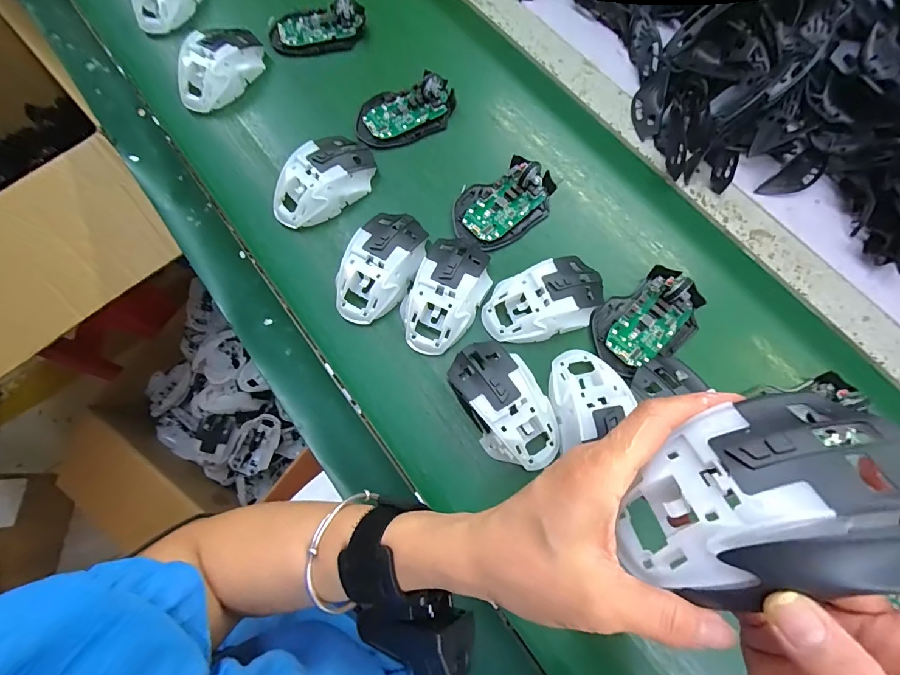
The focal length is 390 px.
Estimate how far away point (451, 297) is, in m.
0.345
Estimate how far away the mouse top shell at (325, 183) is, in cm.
40.7
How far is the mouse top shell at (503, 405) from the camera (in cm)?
33.4
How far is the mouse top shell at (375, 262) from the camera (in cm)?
37.5
